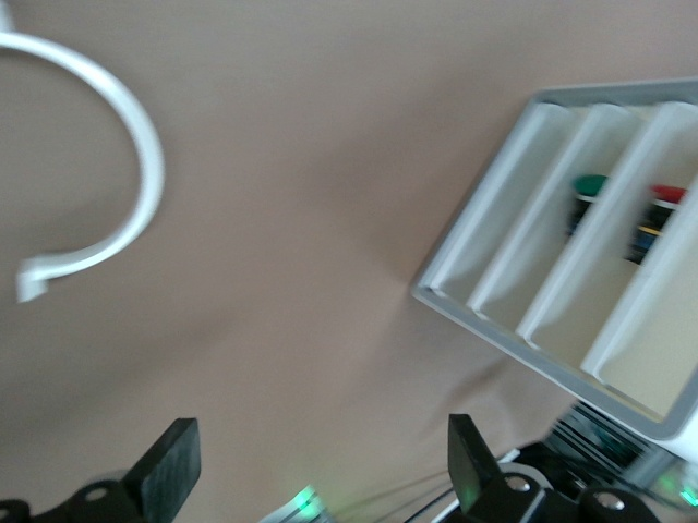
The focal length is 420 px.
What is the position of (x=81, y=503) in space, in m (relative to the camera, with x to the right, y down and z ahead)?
(-0.065, 0.057, 0.100)

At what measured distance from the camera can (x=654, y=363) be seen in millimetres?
325

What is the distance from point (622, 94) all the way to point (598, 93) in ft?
0.081

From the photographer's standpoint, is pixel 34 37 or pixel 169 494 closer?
pixel 169 494

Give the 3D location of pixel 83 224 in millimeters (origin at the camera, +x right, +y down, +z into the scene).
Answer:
(-210, -32, 327)

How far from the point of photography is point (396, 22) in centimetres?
38.8

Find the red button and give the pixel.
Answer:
(660, 217)

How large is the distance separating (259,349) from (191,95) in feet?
0.810

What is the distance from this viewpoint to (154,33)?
1.008 ft

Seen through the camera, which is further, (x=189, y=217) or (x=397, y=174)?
(x=397, y=174)

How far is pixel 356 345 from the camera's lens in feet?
1.626

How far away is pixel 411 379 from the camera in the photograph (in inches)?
22.03

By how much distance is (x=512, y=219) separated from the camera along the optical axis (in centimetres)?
51.0

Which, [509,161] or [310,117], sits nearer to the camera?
[310,117]

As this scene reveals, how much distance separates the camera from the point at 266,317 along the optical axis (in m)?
0.429

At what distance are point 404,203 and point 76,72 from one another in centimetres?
30.6

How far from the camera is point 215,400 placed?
0.433 metres

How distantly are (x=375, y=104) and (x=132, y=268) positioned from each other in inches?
10.47
